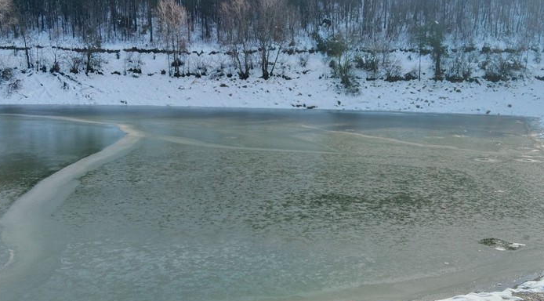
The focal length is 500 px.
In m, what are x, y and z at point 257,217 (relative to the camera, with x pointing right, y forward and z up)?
(-0.34, 11.85, -1.58)

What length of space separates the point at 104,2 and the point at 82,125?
3999 cm

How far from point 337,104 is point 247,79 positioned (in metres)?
9.88

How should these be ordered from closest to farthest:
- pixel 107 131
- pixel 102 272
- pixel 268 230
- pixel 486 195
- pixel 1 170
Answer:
pixel 102 272 < pixel 268 230 < pixel 486 195 < pixel 1 170 < pixel 107 131

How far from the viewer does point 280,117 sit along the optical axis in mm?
35543

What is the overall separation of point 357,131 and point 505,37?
4047cm

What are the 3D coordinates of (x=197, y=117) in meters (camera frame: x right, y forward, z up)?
(-5.11, 34.19, 2.22)

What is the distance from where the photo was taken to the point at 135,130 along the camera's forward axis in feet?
87.8

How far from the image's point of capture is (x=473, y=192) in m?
14.4

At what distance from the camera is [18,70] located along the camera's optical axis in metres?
50.0

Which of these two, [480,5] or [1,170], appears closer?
[1,170]

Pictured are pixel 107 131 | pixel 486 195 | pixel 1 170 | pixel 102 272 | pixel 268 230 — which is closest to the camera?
pixel 102 272

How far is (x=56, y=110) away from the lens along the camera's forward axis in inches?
1503

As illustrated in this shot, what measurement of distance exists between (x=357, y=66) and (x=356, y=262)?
1727 inches

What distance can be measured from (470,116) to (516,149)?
56.6ft

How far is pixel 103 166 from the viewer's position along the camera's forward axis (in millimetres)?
17434

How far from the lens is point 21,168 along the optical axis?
55.6 feet

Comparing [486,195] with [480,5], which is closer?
[486,195]

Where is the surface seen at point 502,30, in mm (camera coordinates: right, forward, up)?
(28181, 61159, 14597)

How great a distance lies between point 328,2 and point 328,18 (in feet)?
13.3

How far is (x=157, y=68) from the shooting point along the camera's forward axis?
51966 millimetres

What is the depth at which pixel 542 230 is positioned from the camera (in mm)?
11003

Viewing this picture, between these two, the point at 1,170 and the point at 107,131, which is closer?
the point at 1,170
